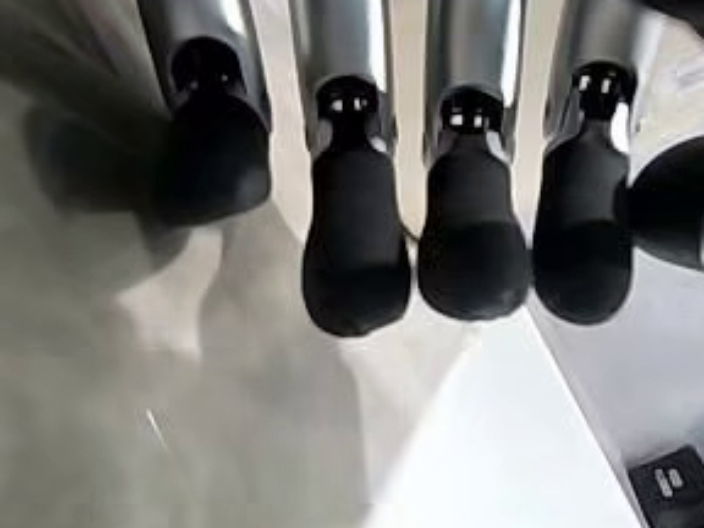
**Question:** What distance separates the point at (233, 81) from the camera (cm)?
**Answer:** 12.5

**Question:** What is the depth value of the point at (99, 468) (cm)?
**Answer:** 10.9

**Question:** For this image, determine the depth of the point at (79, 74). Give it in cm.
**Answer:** 13.5

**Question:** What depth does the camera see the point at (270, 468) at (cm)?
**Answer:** 13.9

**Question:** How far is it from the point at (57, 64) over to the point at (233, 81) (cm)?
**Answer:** 3.0

